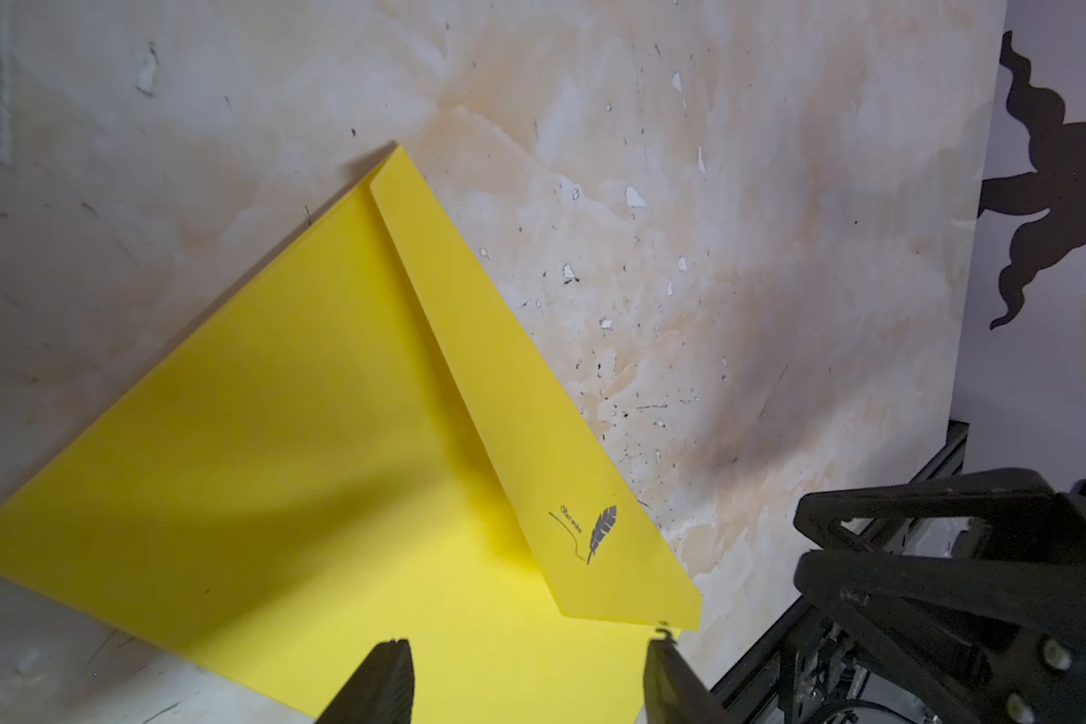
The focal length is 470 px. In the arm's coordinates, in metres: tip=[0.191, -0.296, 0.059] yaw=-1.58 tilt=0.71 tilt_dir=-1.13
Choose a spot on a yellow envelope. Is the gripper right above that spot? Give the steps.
Yellow envelope: at (350, 481)
Where the gripper would land: (412, 569)
Error right in the picture ≈ -0.016 m
Error up in the picture ≈ 0.028 m
Picture right, in the arm's axes = (cos(yaw), sin(yaw)) = (cos(-1.58), sin(-1.58)) = (-0.009, -1.000)
Picture up, in the arm's axes = (-sin(yaw), cos(yaw)) = (1.000, -0.009)
Move = error right × picture right + error up × picture up = -0.016 × (-0.009, -1.000) + 0.028 × (1.000, -0.009) = (0.028, 0.016) m
New position = tip + move = (0.191, -0.296) + (0.028, 0.016) = (0.219, -0.280) m
Length of the move = √(0.028² + 0.016²) = 0.032 m
Lined up (within 0.02 m)? 0.032 ≥ 0.02, so no
